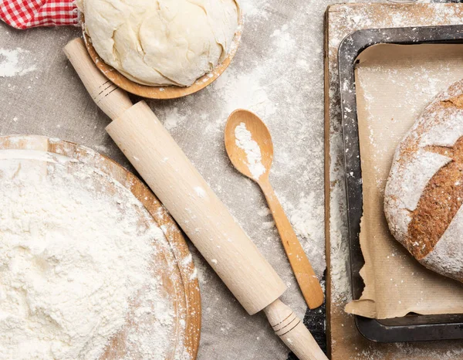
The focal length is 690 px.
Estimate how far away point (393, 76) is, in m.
0.808
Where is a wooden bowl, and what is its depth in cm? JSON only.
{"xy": [162, 90], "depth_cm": 77.4}
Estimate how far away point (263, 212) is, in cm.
81.8
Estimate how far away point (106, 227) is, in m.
0.767
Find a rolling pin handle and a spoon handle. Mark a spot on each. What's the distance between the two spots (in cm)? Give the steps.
Rolling pin handle: at (96, 81), depth ~ 76.9 cm
Spoon handle: at (294, 250), depth ~ 80.4 cm
Gap in the image plane ~ 29.5 cm
Depth gap = 80.4 - 76.9 = 3.5 cm
Distance = sqrt(gap in the image plane**2 + depth gap**2) = sqrt(29.5**2 + 3.5**2) = 29.7 cm
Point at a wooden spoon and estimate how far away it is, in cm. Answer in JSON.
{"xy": [273, 202], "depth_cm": 80.7}
